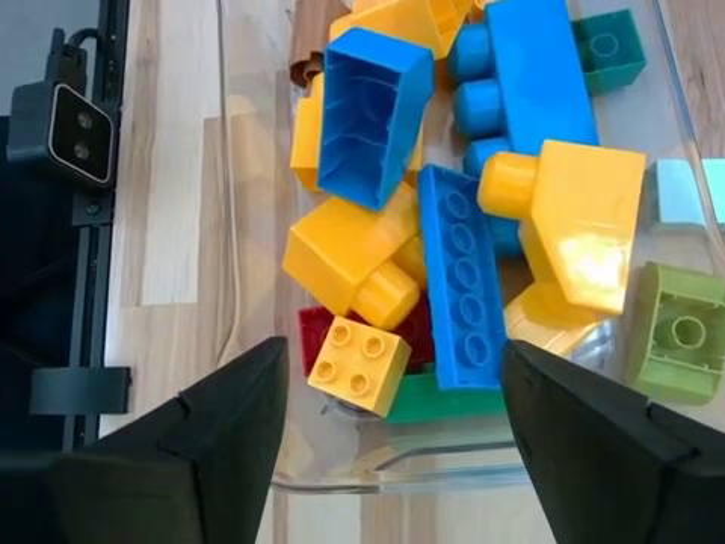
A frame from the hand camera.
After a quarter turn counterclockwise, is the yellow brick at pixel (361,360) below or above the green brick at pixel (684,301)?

below

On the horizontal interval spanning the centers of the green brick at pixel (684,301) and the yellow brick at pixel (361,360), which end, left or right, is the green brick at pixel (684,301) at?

right

